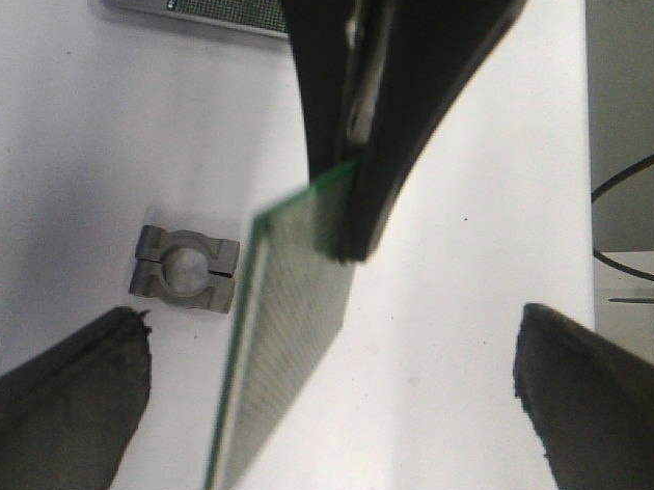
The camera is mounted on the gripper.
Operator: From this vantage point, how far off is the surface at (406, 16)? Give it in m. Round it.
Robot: Around 0.09 m.
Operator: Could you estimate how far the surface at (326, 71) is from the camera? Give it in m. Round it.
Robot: Maybe 0.10 m.
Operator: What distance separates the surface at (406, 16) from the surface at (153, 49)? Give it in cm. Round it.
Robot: I'd say 26 cm.
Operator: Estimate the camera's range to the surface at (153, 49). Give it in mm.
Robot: 306 mm.
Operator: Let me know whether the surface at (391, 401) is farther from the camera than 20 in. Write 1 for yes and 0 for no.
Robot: 0
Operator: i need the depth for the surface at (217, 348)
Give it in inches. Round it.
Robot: It's roughly 11 in from the lens.
